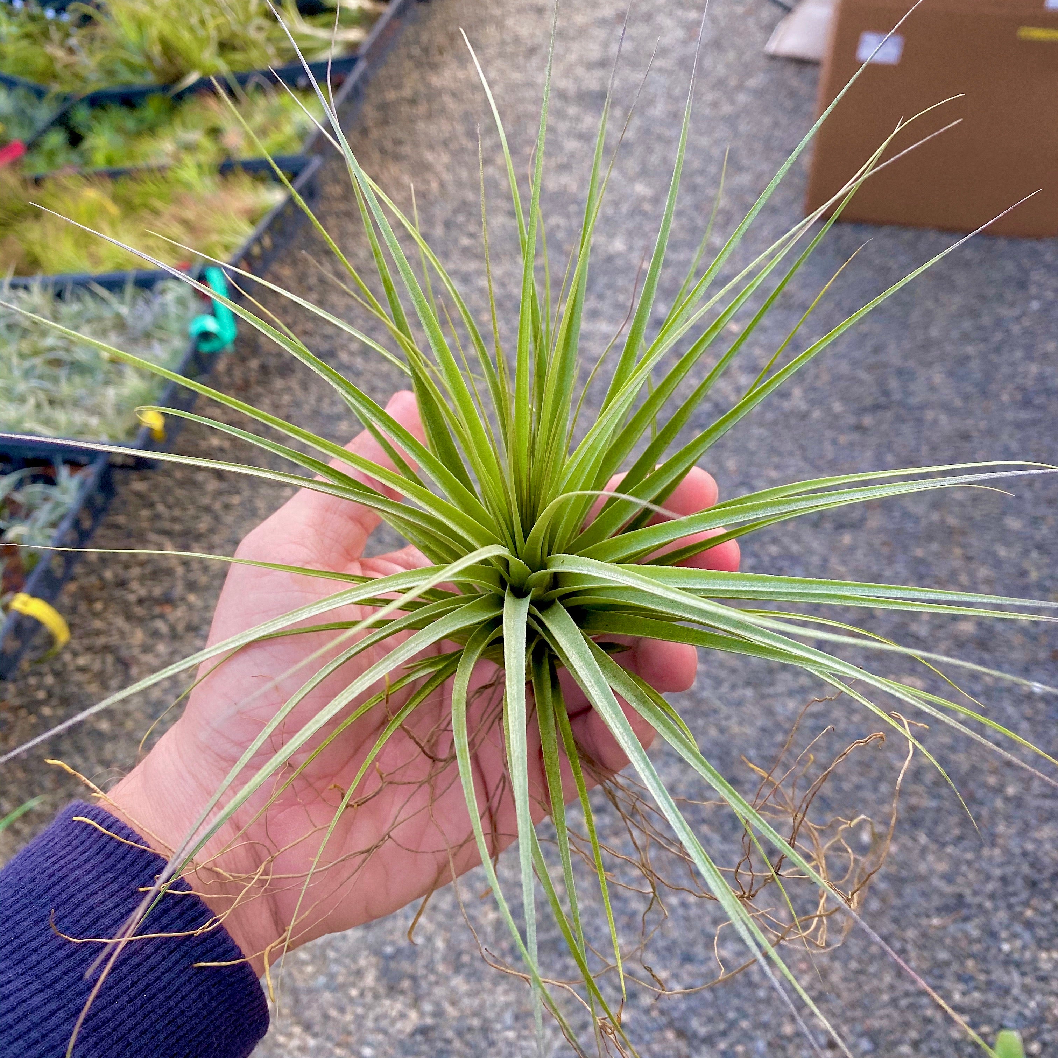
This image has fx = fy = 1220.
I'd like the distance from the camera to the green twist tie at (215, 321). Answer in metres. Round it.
0.99 metres
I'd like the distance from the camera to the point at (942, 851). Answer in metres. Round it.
0.84 metres
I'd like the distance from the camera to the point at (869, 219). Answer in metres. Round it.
1.18 metres
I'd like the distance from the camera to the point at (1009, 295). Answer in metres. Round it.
1.12 metres
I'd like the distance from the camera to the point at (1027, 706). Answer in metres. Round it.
0.89 metres
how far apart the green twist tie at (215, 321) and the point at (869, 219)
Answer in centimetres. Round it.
63 centimetres
